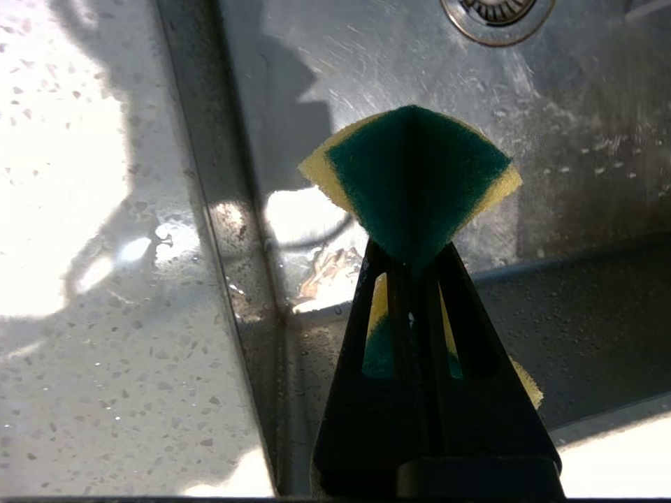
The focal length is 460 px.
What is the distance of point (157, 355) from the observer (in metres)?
0.177

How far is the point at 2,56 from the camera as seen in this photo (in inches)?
5.86

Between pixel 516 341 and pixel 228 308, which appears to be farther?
pixel 516 341

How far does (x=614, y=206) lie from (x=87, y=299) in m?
0.472

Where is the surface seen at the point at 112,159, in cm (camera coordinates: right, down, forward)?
(-7.5, -3.1, 16.0)

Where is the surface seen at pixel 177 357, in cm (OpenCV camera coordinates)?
(-6.0, 4.1, 17.8)

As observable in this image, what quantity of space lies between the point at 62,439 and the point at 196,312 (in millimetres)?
69

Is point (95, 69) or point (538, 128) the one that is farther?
point (538, 128)

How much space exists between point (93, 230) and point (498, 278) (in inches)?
14.11

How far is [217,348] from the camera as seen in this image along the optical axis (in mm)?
181

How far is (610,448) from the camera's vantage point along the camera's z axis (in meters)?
0.235

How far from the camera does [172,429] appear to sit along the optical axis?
18.4 centimetres

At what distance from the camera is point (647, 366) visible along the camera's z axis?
0.914ft

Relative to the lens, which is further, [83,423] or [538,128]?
[538,128]

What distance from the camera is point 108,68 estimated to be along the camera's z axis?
6.09 inches

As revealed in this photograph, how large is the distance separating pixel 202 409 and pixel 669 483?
26.5 cm

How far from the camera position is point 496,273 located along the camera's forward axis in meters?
0.432
